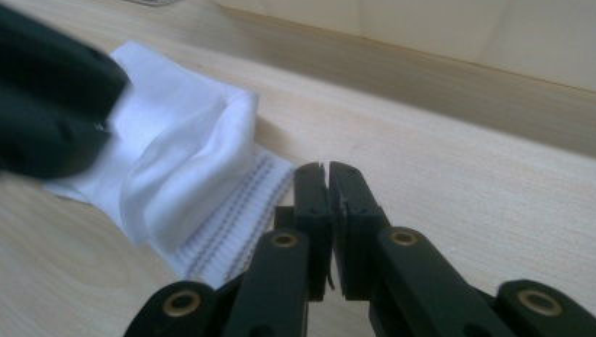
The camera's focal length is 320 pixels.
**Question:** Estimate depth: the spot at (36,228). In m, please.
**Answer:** About 0.19 metres.

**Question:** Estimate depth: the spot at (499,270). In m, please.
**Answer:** About 0.13 metres.

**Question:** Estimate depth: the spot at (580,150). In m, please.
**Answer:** About 0.14 metres.

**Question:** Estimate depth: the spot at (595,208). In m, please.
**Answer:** About 0.13 metres.

